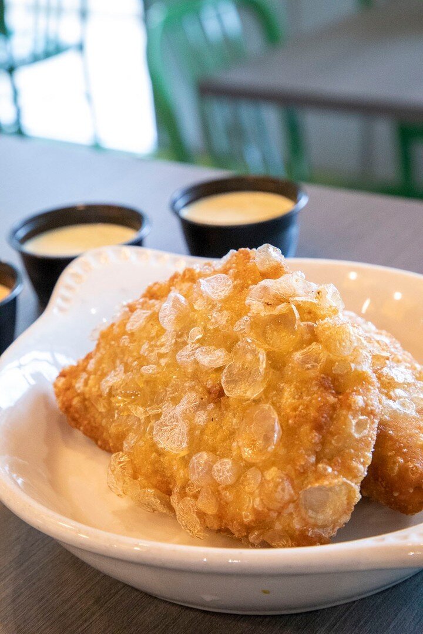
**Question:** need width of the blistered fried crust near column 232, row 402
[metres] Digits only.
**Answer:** 0.096

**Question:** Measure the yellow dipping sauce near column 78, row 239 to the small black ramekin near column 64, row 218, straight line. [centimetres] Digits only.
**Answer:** 1.6

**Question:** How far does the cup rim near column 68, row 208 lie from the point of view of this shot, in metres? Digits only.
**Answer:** 0.546

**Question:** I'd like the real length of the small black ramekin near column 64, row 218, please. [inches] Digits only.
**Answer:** 2.4

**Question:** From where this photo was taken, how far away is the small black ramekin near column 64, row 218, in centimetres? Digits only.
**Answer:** 54.6

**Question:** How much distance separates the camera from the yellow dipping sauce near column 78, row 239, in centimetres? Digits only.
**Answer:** 53.6

